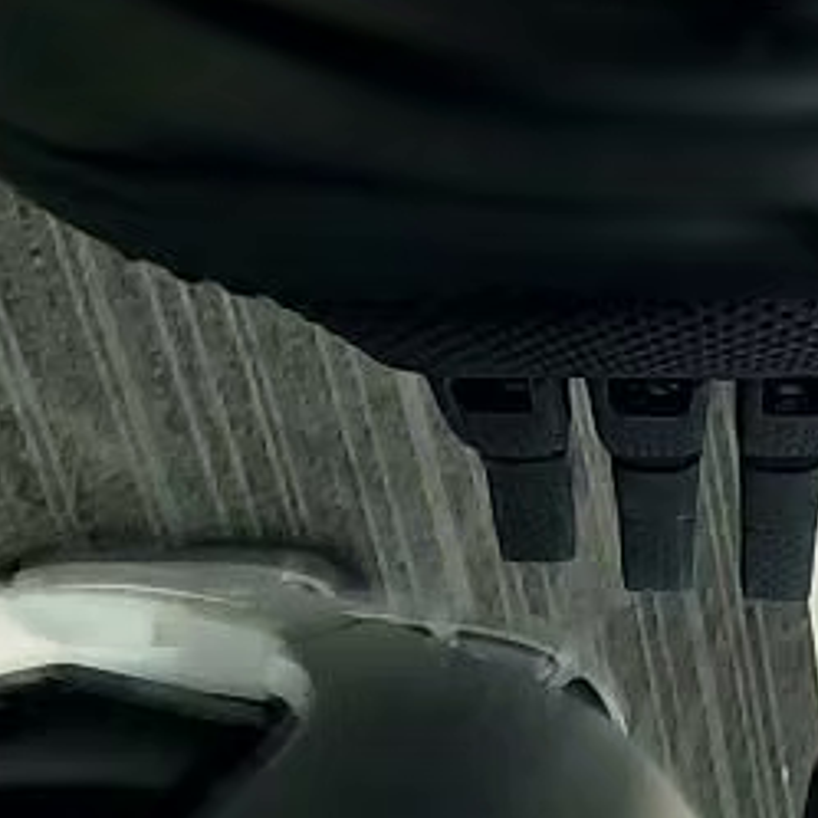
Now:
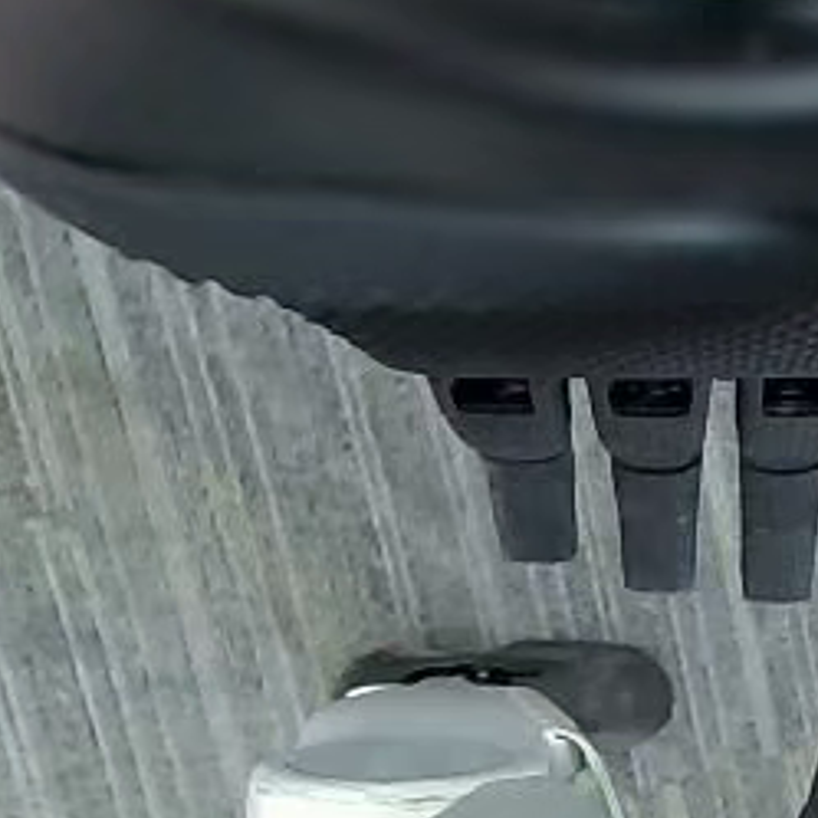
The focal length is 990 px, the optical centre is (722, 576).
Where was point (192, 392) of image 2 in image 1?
out of view
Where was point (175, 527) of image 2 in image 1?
out of view
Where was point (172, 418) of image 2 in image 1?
out of view
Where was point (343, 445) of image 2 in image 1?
out of view
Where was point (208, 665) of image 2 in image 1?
out of view
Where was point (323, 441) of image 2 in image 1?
out of view
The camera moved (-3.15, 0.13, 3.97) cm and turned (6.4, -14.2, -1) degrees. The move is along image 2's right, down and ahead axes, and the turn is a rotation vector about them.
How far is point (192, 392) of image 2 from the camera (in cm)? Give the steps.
In image 1: out of view, so can't triangulate
Estimated depth ≈ 52.9 cm
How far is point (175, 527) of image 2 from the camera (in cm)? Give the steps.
In image 1: out of view, so can't triangulate
Estimated depth ≈ 53.2 cm
